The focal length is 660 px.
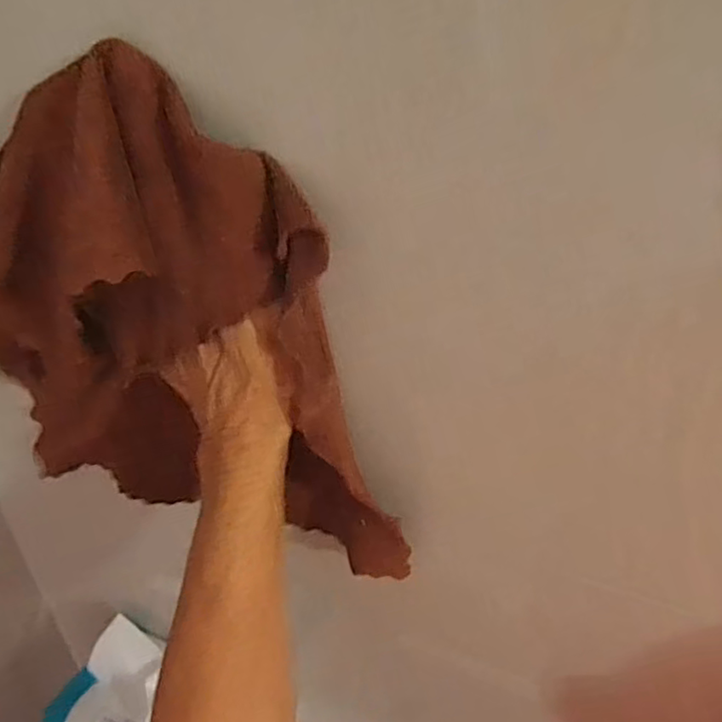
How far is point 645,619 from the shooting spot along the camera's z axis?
0.488 m

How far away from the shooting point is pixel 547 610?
0.510m

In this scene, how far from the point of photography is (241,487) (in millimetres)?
266

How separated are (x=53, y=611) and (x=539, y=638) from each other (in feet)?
1.377

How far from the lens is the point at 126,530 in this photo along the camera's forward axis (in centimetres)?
59.0

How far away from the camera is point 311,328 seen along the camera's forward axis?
0.263 m

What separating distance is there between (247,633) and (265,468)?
0.229 ft

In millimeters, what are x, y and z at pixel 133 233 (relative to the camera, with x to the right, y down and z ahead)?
(-85, -47, 250)

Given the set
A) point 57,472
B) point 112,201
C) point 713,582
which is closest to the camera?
point 112,201

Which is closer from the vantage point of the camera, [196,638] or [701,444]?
[196,638]

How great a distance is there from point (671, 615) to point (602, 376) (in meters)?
0.188

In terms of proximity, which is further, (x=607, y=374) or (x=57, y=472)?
(x=607, y=374)

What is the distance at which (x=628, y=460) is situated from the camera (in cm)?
51.4

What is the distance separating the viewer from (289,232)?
0.245 m

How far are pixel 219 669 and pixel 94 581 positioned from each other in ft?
1.251

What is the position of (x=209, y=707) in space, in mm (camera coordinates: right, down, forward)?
(-62, 141, 251)

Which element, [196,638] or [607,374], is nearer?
[196,638]

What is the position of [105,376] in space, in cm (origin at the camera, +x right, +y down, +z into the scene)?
(-13.2, 0.9, 33.5)

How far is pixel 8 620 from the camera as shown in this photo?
519 millimetres

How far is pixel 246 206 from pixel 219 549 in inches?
5.36

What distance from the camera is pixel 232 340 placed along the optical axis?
264mm

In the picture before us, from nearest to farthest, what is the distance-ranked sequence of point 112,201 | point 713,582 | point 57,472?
point 112,201 < point 57,472 < point 713,582

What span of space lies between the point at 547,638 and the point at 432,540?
4.63 inches
